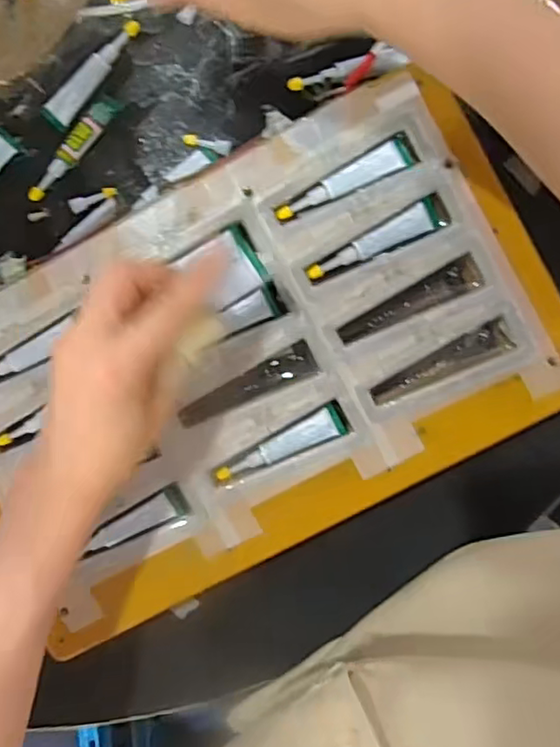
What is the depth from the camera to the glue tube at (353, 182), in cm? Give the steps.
Edge pixels: (274, 215), (412, 146)
Physical size parallel to the image plane ≈ 9.3 cm
Size in the image = sqrt((412 - 274)^2 + (215 - 146)^2) = 154 px
Focal length ≈ 600 px
Depth = focal length * physical size / size in the image = 600 * 9.3 / 154 = 36.2 cm
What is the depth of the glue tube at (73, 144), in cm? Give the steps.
Edge pixels: (113, 100), (29, 200)
Physical size parallel to the image plane ≈ 8.8 cm
Size in the image = sqrt((113 - 29)^2 + (200 - 100)^2) = 131 px
Depth = focal length * physical size / size in the image = 600 * 8.8 / 131 = 40.3 cm
